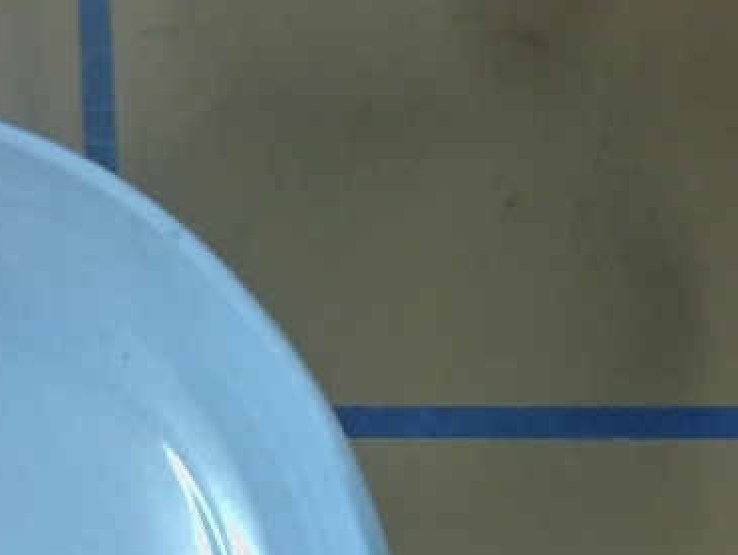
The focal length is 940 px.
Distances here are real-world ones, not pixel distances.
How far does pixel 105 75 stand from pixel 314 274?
87mm

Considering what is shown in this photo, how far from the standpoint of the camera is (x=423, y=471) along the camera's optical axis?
0.918ft

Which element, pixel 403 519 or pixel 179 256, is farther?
pixel 403 519

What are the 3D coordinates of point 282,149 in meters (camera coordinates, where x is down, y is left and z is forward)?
(-0.038, 0.026, 0.282)

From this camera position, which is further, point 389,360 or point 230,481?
point 389,360

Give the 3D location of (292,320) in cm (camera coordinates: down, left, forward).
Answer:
(1.3, 2.3, 28.2)

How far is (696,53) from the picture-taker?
277 mm

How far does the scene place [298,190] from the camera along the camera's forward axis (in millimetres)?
282

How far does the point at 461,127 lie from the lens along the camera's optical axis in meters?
0.280

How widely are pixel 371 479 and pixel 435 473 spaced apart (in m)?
0.020

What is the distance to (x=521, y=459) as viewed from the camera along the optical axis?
279mm

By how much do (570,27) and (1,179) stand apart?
171 millimetres

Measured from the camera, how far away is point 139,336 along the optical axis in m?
0.183

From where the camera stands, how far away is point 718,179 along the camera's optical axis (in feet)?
0.910

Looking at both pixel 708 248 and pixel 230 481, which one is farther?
pixel 708 248

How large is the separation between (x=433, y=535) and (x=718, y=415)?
0.299 ft

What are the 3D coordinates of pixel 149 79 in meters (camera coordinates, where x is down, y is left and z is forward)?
(-0.059, 0.066, 0.283)

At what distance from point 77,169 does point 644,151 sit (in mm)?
169

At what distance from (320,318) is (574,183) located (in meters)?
0.084

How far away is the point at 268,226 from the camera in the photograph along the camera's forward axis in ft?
0.925

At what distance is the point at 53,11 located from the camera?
284mm
